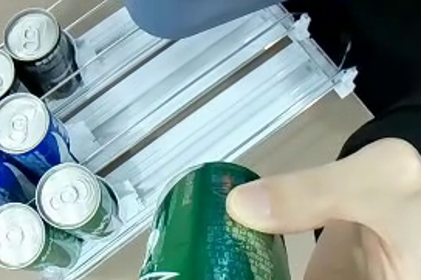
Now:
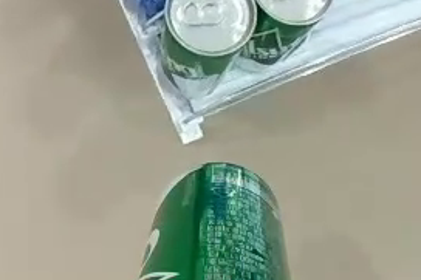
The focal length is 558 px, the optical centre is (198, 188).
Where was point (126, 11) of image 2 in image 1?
hidden
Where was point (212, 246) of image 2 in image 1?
moved
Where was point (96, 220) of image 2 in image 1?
out of view
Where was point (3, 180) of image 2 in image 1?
out of view
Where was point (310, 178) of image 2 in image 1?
out of view
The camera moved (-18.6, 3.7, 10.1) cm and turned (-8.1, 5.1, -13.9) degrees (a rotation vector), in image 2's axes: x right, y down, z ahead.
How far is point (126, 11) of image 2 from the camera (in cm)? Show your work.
Match in image 1: hidden, so can't triangulate
Depth ≈ 43.6 cm
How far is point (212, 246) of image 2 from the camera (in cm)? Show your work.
Match in image 1: it moved, so can't triangulate
Depth ≈ 14.9 cm
